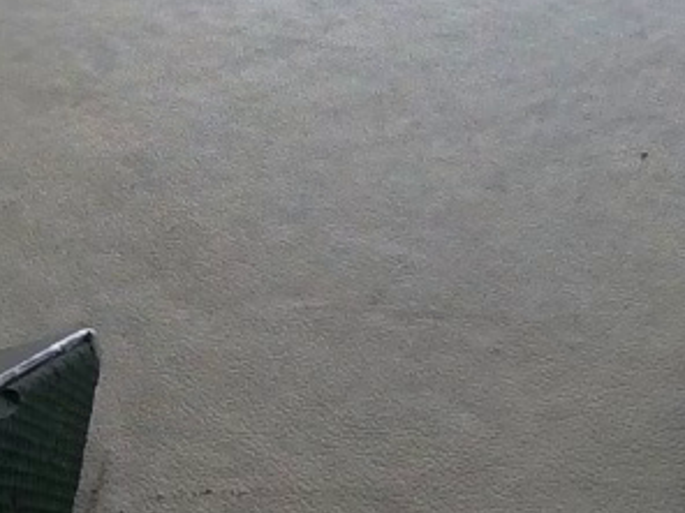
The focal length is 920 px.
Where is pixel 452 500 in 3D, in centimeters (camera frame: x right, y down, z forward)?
(1.2, 2.6, 9.8)

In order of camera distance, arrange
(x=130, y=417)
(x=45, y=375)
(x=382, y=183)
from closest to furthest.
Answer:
1. (x=45, y=375)
2. (x=130, y=417)
3. (x=382, y=183)

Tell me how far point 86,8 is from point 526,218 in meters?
0.085

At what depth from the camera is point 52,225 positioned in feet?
0.404

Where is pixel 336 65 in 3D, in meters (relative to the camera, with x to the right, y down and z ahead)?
(-0.001, -0.030, 0.144)

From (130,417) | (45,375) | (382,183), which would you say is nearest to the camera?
(45,375)

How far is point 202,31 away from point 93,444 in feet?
0.249

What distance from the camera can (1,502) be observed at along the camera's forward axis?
75 millimetres

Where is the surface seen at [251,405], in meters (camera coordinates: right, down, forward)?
(-0.011, 0.017, 0.106)

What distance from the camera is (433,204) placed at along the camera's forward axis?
0.125 metres

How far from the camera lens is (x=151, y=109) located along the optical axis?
13.8 centimetres

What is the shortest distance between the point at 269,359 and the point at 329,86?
0.050 m

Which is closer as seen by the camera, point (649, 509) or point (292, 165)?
point (649, 509)

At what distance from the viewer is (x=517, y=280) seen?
11.6 centimetres

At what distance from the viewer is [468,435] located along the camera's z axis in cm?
10.2

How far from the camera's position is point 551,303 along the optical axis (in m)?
0.114

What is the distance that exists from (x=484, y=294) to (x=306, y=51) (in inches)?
2.15

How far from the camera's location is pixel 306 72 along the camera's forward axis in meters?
0.144

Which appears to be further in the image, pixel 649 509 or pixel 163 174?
pixel 163 174

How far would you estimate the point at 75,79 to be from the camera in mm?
143

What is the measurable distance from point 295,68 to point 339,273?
42 mm

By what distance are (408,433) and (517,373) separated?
1.5 cm
